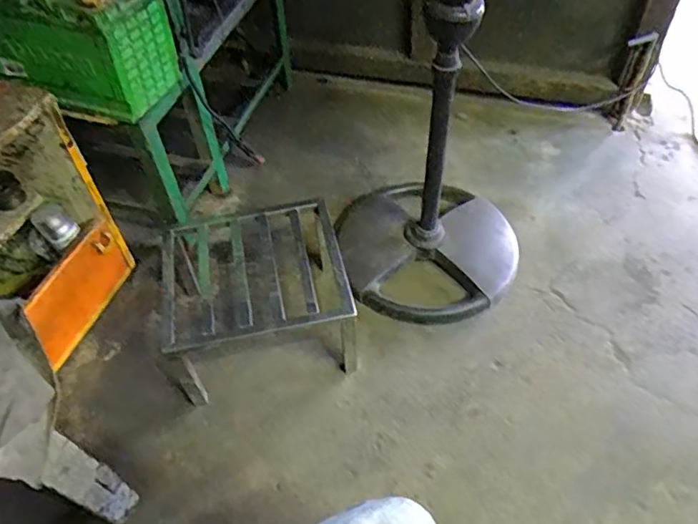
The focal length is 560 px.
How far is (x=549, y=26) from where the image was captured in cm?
157.7

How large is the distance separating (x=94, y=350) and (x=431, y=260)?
75.5 centimetres

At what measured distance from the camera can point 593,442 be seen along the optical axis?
1035mm

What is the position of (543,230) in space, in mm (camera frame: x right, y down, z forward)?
(467, -75, 1357)

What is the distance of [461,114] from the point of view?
5.580 feet

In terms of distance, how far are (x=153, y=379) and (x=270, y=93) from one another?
0.943m

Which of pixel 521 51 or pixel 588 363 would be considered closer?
pixel 588 363

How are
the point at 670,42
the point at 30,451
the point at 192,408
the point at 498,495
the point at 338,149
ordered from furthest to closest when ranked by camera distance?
1. the point at 670,42
2. the point at 338,149
3. the point at 192,408
4. the point at 498,495
5. the point at 30,451

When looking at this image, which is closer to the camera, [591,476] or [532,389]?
[591,476]

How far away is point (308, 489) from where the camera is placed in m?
1.013

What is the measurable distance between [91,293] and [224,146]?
1.591 ft

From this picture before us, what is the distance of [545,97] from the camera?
174.3 centimetres

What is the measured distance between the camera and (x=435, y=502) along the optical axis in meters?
0.986

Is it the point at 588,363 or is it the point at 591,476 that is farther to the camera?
the point at 588,363

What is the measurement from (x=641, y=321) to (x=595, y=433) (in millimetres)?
298

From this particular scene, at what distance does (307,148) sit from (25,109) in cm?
73.9

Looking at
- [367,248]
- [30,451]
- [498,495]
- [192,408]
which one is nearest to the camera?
[30,451]

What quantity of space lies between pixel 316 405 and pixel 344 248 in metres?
0.374

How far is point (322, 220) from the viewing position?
1166mm

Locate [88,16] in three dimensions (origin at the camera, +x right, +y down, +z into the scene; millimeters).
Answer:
(-429, -403, 929)

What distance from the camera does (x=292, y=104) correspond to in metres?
1.566

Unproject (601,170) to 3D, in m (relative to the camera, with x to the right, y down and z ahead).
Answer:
(0.671, -0.245, 1.502)

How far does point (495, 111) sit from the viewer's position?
1684mm
